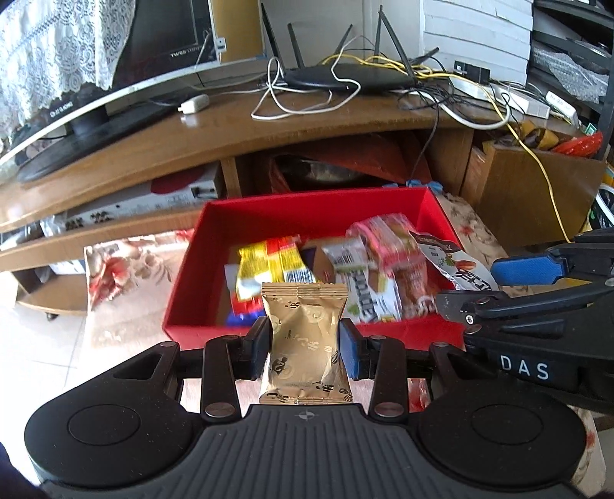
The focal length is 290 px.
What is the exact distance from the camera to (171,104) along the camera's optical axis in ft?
1.576

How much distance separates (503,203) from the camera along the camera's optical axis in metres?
0.430

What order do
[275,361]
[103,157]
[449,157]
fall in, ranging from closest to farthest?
[275,361] → [103,157] → [449,157]

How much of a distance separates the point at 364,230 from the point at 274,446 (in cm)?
26.5

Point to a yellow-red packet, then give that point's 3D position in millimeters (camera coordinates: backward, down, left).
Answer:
[269,269], at (-245, 9, 32)

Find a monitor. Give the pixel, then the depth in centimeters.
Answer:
[159, 37], 35.3 centimeters

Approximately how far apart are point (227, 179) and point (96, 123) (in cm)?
46.7

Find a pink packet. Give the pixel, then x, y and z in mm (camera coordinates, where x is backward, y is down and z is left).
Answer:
(392, 250), at (-269, -8, -82)

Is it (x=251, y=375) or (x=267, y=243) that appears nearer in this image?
(x=251, y=375)

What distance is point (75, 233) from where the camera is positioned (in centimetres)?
36.4

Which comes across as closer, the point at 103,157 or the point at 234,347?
the point at 234,347

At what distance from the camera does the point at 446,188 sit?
534 mm

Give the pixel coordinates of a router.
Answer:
(345,75)

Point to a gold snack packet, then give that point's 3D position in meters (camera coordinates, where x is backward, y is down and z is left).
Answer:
(305, 342), at (-0.146, 0.044, 0.001)

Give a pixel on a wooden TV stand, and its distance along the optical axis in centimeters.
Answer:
(230, 131), 35.4 centimeters

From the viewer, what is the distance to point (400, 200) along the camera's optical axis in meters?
0.344

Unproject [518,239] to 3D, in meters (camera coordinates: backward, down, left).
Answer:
(-0.500, -0.041, -0.460)

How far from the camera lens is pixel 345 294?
15.9cm

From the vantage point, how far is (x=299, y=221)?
364 mm

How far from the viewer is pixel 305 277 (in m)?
0.239

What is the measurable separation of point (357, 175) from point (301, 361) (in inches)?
16.13

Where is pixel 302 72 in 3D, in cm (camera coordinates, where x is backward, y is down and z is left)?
(-47.4, -36.2, 0.8)

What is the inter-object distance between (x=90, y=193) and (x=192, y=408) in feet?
1.004
